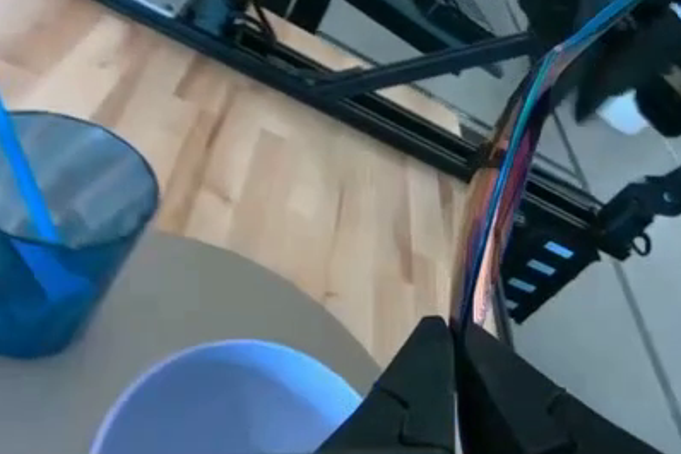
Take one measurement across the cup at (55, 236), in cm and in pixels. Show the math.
True size ≈ 12.6 cm
Edges: (39, 112), (69, 343)
Size in the image = √((69 - 39)² + (343 - 112)²) = 233 px
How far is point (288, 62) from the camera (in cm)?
65.4
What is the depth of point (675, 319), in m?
2.697
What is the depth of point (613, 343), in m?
2.264
